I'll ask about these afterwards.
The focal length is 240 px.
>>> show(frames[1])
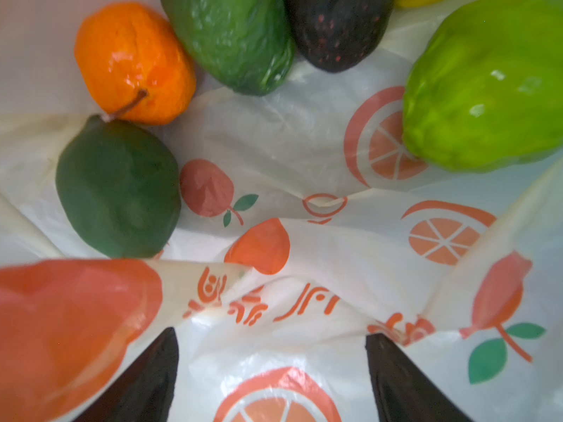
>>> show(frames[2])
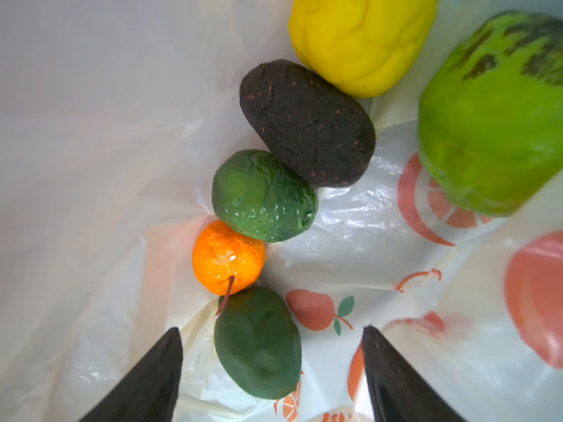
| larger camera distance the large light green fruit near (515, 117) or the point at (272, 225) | the point at (272, 225) |
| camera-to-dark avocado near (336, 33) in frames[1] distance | 11.3 centimetres |
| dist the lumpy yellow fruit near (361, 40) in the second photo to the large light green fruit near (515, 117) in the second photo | 6.6 centimetres |
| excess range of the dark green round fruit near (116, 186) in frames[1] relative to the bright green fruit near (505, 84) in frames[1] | 3.0 centimetres |
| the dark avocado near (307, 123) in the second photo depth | 12.2 centimetres |
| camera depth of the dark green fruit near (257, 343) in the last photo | 17.6 centimetres |
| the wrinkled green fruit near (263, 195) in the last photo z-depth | 14.7 centimetres |
